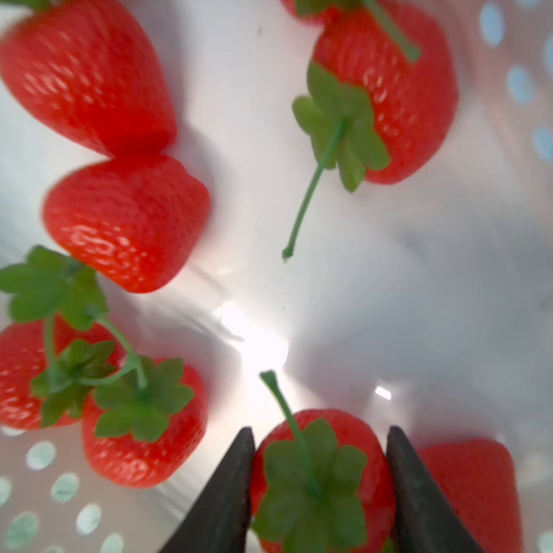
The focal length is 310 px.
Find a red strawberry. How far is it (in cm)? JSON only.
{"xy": [127, 212], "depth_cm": 8.7}
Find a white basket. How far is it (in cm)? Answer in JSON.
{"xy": [521, 288], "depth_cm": 10.4}
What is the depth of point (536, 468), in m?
0.117
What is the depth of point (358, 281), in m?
0.110
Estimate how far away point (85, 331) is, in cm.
10.3
